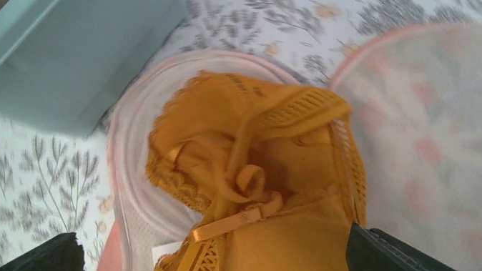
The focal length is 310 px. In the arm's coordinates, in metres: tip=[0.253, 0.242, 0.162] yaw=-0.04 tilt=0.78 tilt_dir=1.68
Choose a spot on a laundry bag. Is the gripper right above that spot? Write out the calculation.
Laundry bag: at (426, 81)
Going straight down, the gripper lands at: (248, 246)
Offset right in the image ≈ 0.149 m
Offset up in the image ≈ 0.129 m
Image right, in the arm's axes = (cos(yaw), sin(yaw)) = (cos(-0.04), sin(-0.04)) = (0.999, -0.040)
Image up, in the arm's axes = (-sin(yaw), cos(yaw)) = (0.040, 0.999)
Move = offset right × image right + offset up × image up = 0.149 × (0.999, -0.040) + 0.129 × (0.040, 0.999) = (0.154, 0.123) m
New position = tip + move = (0.253, 0.242) + (0.154, 0.123) = (0.407, 0.365) m
Length of the move = √(0.154² + 0.123²) = 0.197 m
Lined up (within 0.02 m)? 0.197 ≥ 0.02, so no
